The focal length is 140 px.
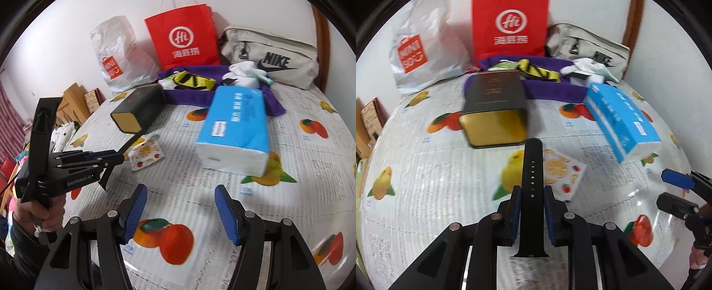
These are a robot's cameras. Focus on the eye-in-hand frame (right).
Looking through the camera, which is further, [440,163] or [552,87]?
[552,87]

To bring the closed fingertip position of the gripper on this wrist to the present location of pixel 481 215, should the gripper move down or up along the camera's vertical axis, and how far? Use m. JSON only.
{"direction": "down", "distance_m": 0.029}

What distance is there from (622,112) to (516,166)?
180 mm

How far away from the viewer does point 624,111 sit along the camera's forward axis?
0.566ft

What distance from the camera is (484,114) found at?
13.4cm

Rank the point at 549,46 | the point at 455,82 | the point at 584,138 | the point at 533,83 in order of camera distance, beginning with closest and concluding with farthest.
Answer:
the point at 584,138, the point at 533,83, the point at 455,82, the point at 549,46

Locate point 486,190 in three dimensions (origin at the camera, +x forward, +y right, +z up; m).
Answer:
(0.146, -0.052, -0.040)

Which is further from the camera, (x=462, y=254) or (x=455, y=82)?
(x=455, y=82)

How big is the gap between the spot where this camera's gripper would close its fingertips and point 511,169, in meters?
0.046

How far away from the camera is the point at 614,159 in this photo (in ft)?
0.622

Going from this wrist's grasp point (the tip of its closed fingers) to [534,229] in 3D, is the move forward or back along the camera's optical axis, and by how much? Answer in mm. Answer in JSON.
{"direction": "back", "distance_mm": 27}

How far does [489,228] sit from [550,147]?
14.3 cm

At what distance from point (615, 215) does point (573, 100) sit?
22.8cm

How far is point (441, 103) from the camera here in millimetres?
235

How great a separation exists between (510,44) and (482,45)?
0.281ft

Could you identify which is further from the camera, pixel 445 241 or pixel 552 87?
pixel 552 87

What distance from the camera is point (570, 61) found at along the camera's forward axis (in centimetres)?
36.1

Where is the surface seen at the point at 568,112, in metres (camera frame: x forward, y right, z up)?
(0.243, 0.069, 0.080)

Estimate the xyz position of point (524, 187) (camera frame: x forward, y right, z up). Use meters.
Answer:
(0.125, -0.006, -0.030)

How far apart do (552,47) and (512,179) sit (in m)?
0.449

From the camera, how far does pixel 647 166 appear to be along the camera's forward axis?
0.187 meters

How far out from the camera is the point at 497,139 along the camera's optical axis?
0.563ft

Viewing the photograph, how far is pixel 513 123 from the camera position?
6.05 inches

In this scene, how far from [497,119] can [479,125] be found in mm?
23

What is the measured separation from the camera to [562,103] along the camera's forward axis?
0.842 ft

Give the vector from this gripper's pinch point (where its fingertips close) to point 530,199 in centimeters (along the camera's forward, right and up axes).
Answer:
(-1.3, -0.1, -0.5)

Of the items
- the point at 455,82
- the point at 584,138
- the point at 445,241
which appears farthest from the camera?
the point at 455,82
